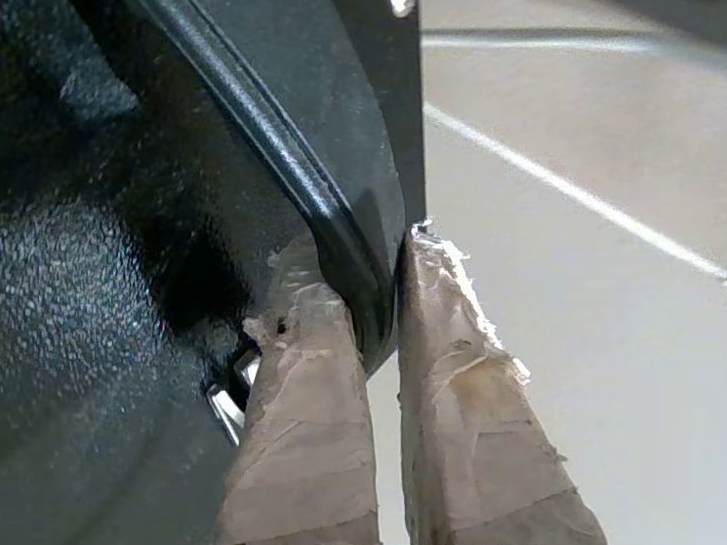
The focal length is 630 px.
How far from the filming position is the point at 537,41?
1.189ft

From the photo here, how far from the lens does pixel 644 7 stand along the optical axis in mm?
296

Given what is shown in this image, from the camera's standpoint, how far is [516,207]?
0.513 metres

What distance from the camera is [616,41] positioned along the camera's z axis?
0.329 metres

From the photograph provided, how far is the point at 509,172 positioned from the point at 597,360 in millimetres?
163

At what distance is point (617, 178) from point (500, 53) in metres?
0.124

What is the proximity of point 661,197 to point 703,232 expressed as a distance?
37mm

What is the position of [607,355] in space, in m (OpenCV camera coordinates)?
(0.176, 0.061, 0.470)

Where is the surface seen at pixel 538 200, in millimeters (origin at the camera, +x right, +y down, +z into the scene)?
(136, -56, 510)

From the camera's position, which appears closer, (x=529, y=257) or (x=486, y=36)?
(x=486, y=36)

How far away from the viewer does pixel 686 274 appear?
464 mm

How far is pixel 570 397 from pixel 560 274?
9.4cm

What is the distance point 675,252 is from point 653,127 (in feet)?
0.425

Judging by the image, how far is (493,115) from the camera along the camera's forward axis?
18.39 inches

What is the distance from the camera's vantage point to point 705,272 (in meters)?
0.459

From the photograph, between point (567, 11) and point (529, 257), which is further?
point (529, 257)

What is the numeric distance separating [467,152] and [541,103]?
0.395 ft

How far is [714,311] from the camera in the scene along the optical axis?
0.455 metres

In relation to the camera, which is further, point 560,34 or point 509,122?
point 509,122

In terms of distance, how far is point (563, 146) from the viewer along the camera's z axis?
1.479 feet

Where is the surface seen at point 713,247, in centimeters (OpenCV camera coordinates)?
(23.2, -1.6, 43.4)
